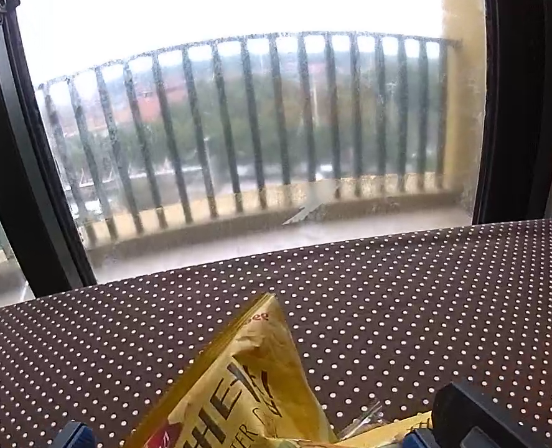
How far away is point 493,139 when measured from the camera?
567mm

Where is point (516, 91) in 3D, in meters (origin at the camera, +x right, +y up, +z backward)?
(0.385, 0.240, -0.509)

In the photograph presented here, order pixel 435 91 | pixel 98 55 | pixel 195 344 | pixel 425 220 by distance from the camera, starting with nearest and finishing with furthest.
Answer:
pixel 195 344, pixel 98 55, pixel 435 91, pixel 425 220

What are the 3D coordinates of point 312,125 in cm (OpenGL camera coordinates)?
(5.4, 14.6, -54.9)

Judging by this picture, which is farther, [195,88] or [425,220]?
[425,220]

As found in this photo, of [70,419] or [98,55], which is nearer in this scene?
[70,419]

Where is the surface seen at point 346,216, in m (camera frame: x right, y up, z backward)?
(0.116, 0.015, -0.631)

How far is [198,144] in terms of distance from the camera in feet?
1.728

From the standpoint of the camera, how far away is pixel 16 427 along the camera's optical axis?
8.26 inches

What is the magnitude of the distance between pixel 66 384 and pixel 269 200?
406 millimetres

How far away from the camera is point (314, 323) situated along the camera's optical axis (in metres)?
0.298

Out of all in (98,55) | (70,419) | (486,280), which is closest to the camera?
(70,419)

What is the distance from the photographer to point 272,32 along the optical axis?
471 mm

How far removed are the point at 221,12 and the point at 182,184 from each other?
0.254 metres

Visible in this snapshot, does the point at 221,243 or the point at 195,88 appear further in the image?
the point at 221,243

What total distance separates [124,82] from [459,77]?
49.3cm

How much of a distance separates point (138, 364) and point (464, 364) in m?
0.250

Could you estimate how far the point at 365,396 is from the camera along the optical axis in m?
0.228

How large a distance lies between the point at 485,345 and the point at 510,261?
151 mm

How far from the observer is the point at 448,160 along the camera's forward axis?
61.1 cm

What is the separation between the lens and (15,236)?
43.4cm

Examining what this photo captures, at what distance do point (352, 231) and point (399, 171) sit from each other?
131 mm

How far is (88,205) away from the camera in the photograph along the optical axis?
519 mm
